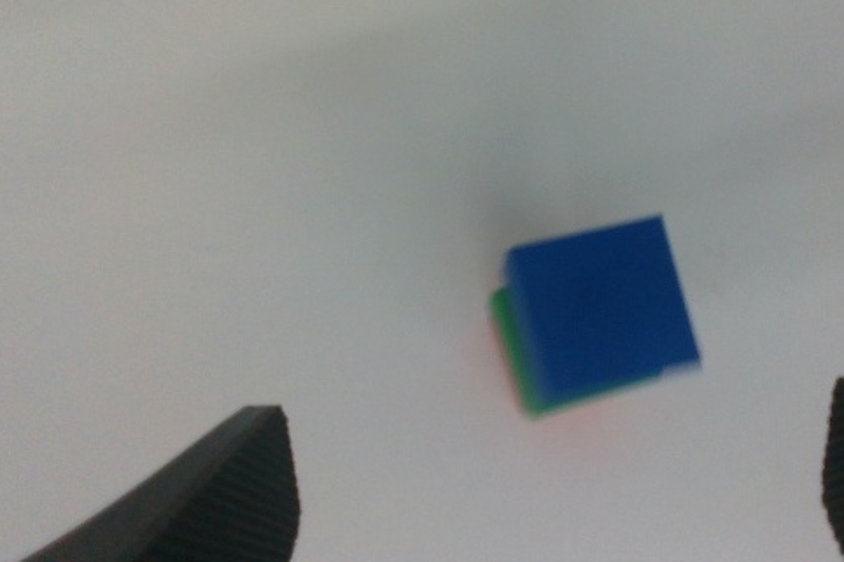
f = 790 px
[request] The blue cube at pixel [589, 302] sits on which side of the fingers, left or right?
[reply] right
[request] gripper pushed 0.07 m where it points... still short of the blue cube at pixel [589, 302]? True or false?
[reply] true
